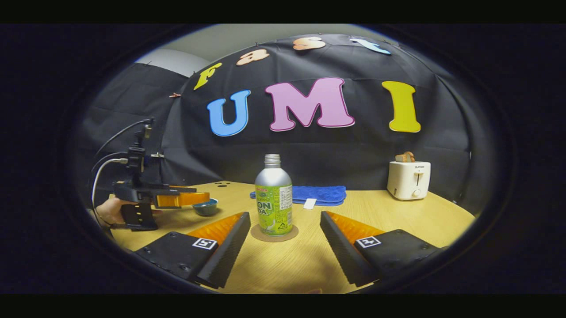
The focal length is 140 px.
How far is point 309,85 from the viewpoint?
0.449 meters

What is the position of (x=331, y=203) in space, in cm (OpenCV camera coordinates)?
(15.4, 12.2, 39.5)

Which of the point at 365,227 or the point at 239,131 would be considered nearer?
the point at 365,227

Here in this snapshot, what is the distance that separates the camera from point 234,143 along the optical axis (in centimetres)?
65.9

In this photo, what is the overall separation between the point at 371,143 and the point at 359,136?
0.064m

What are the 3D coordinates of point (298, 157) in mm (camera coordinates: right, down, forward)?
(66, -59, 574)

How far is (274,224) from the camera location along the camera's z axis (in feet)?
0.728

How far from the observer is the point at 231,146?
0.669 meters

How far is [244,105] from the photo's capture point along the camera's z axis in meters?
0.566

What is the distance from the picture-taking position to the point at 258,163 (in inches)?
25.51

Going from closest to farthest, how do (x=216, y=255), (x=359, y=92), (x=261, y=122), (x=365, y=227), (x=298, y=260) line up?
(x=216, y=255), (x=365, y=227), (x=298, y=260), (x=359, y=92), (x=261, y=122)

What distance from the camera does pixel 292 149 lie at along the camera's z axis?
57.1cm

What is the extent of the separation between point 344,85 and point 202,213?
28.33 inches

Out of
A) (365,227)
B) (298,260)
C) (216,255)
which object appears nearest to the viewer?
(216,255)

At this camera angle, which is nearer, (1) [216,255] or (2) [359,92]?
(1) [216,255]

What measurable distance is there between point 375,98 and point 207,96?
3.010 feet

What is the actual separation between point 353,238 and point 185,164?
0.898 meters

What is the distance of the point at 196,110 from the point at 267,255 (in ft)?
2.865

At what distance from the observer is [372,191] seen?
1.595 ft

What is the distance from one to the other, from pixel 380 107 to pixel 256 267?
68.9 centimetres

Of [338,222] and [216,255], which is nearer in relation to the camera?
[216,255]

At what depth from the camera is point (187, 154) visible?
65.9 centimetres

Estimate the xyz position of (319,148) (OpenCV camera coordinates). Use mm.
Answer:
(148, -98, 532)
